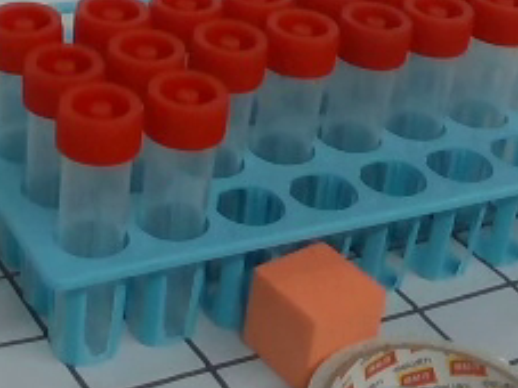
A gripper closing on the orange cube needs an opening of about 4.8 cm.
